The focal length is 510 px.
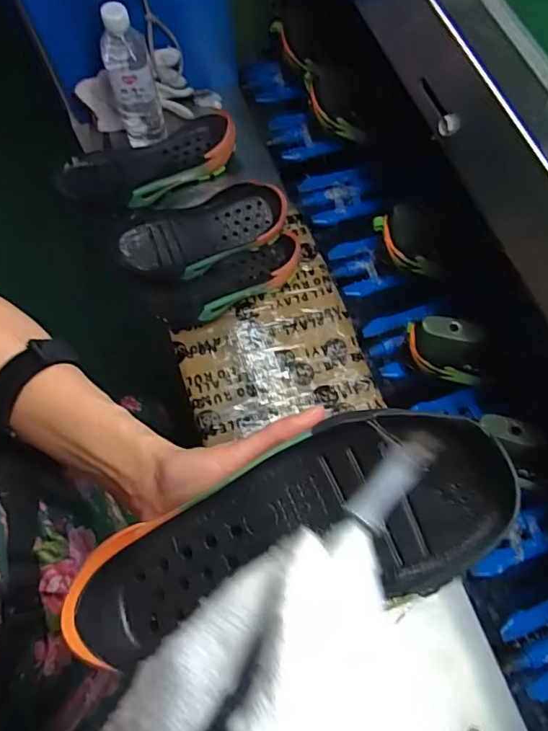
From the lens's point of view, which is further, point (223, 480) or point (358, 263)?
point (358, 263)

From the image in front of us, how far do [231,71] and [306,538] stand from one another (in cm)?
93.0

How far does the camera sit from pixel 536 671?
0.58 meters

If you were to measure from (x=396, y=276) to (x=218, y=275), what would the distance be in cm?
27.8

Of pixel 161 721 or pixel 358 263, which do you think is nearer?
pixel 161 721

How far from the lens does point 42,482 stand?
0.38 meters

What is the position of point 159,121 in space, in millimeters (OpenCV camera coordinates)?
(-169, -361, 758)

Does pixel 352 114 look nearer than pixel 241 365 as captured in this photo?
No

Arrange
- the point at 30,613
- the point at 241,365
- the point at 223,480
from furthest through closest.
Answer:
the point at 241,365
the point at 30,613
the point at 223,480

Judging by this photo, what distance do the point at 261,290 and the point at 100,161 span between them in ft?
1.09

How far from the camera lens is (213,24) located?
83.6cm

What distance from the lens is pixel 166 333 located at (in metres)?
0.70

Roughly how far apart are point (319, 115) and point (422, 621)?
75.0cm

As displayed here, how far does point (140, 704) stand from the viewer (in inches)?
7.63

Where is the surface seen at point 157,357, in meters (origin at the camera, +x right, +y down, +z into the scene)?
(-0.158, -0.011, 0.694)

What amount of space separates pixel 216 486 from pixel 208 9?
827 millimetres

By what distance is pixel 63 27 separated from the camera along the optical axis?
2.530 feet

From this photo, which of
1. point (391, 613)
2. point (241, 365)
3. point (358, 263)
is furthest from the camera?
point (358, 263)

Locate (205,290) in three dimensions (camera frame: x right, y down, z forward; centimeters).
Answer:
(-9.3, -10.3, 69.7)

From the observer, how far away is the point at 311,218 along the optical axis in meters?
0.82

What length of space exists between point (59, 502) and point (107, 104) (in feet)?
2.16

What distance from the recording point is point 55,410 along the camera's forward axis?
33.2 cm

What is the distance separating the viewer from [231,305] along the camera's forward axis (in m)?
0.71
